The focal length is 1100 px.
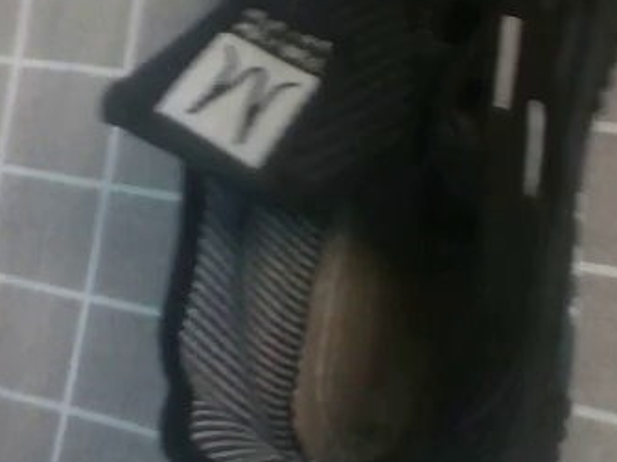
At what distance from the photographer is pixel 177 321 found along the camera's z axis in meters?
0.27

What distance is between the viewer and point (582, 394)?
30.0 centimetres

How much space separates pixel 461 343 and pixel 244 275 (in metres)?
0.06

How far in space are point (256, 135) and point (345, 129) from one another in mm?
20

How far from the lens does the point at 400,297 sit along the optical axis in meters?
0.30

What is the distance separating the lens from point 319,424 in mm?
297

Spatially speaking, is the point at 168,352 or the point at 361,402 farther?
the point at 361,402

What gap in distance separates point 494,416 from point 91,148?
190 mm

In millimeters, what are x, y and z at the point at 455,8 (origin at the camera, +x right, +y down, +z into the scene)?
(35, -53, 264)

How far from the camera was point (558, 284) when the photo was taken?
0.28 metres

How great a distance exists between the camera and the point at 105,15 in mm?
389

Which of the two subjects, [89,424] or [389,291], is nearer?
[389,291]

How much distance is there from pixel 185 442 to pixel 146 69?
8.8 cm

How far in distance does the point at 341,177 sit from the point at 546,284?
0.06 m

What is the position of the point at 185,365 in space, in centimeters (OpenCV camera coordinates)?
(-3.0, 3.3, 26.7)

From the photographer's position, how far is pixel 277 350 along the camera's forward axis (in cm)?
29.2

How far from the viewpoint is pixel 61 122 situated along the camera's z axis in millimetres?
393

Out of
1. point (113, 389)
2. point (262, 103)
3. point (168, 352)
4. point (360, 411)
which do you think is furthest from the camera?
point (113, 389)

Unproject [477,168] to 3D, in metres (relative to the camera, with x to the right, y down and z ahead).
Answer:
(0.039, -0.014, 0.255)

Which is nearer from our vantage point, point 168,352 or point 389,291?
point 168,352

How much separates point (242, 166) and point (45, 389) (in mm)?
176

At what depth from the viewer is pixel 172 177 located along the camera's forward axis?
0.37 metres

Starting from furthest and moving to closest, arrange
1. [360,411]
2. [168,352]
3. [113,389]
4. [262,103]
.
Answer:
[113,389] > [360,411] > [168,352] > [262,103]
